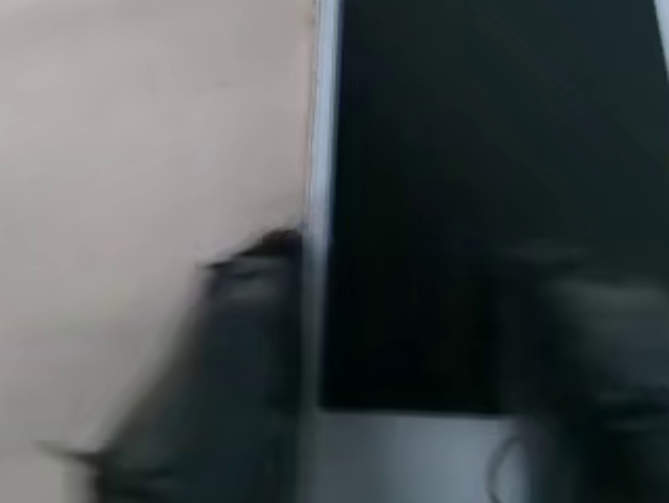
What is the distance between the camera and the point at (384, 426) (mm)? 93 mm.
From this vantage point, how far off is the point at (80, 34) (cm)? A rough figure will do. 12 cm.
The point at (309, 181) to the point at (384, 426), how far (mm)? 34 mm.
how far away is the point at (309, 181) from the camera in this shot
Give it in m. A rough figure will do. 0.11 m.
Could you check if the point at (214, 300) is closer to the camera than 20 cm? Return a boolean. True
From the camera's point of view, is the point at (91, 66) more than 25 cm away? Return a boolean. False
